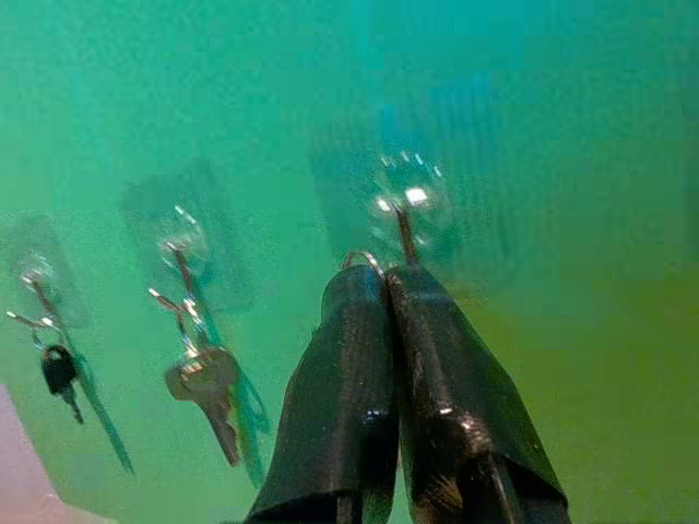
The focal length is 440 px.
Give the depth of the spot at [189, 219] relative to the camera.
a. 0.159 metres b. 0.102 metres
a

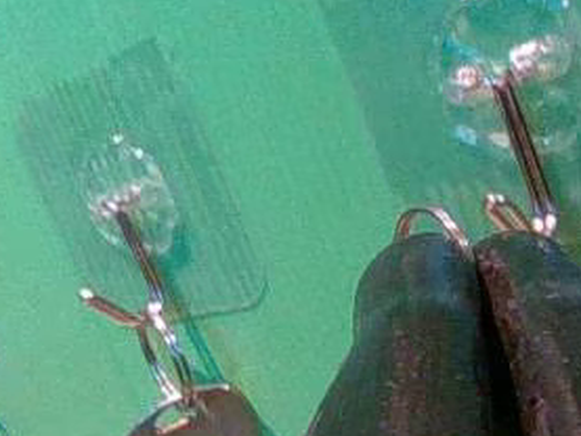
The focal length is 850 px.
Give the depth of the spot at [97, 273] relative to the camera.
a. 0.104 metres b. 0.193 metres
b

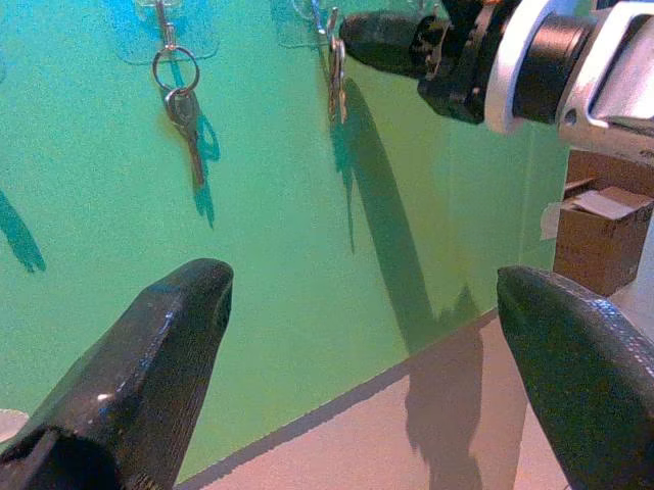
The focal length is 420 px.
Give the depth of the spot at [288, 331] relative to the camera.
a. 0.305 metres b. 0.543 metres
a

